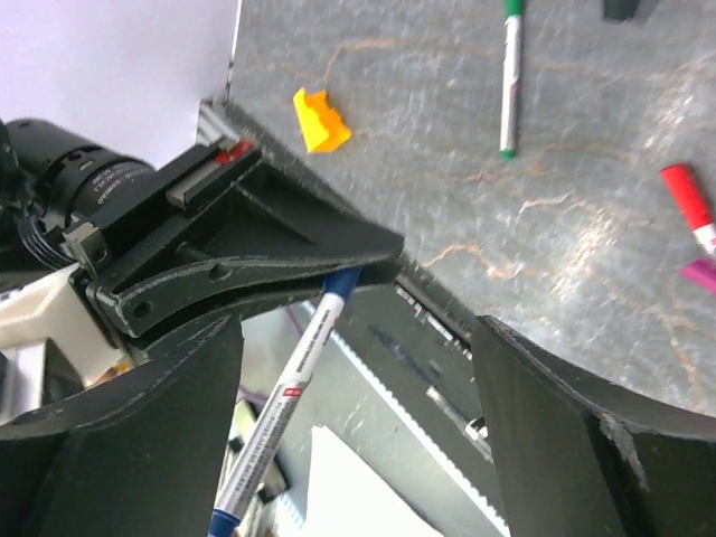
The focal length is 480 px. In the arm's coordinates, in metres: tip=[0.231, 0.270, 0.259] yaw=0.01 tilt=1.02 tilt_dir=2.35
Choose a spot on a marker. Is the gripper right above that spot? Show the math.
Marker: pixel (679, 176)
Where the gripper would land: (652, 239)
Offset right in the picture ≈ 0.013 m
Offset up in the picture ≈ 0.041 m
Picture right, in the arm's axes = (cos(yaw), sin(yaw)) = (cos(0.01), sin(0.01)) = (1.000, 0.010)
Picture up, in the arm's axes = (-sin(yaw), cos(yaw)) = (-0.010, 1.000)
Move = offset right * picture right + offset up * picture up = 0.013 * (1.000, 0.010) + 0.041 * (-0.010, 1.000) = (0.013, 0.041) m
New position = tip + move = (0.231, 0.270) + (0.013, 0.041) = (0.244, 0.311) m
Length of the move = sqrt(0.013^2 + 0.041^2) = 0.043 m
Lined up (within 0.02 m)? 0.043 >= 0.02, so no
